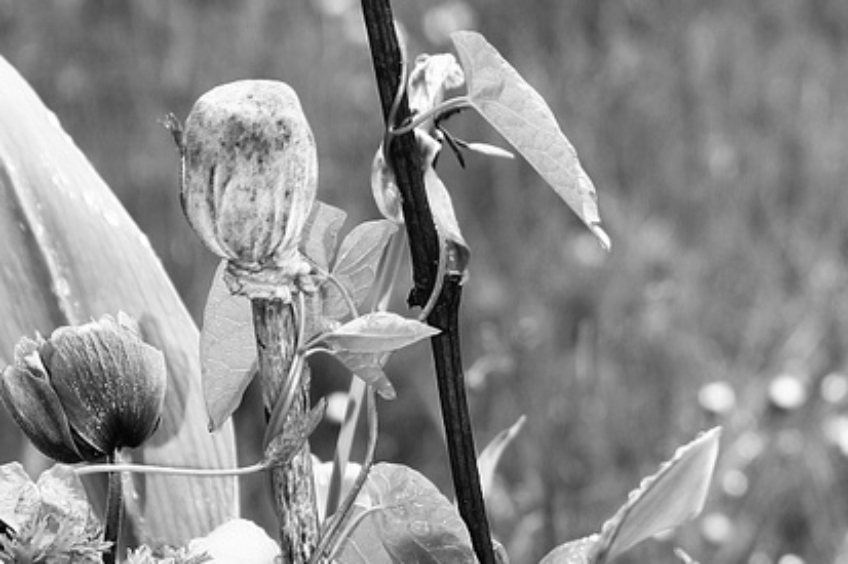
**Question:** the poppy seed pod near (249,171) how wide
A. 3.9 centimeters B. 2.7 centimeters
**Answer:** B

**Question:** Please, the length of the poppy seed pod near (249,171)?
A. 1.8 centimeters B. 0.8 centimeters C. 3.8 centimeters
**Answer:** C

**Question:** What depth would a depth sensor at the camera report for the poppy seed pod near (249,171)?
A. 76.0 centimeters B. 158.0 centimeters
**Answer:** A

